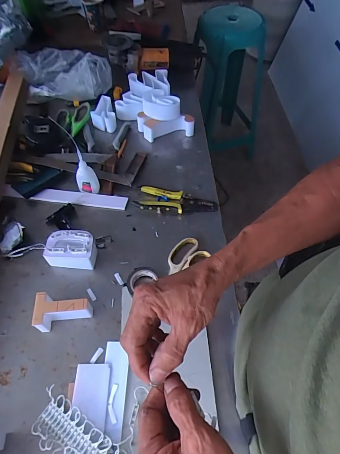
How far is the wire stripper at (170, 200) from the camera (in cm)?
63.4
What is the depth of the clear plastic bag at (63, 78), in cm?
79.8
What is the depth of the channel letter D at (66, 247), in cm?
55.3
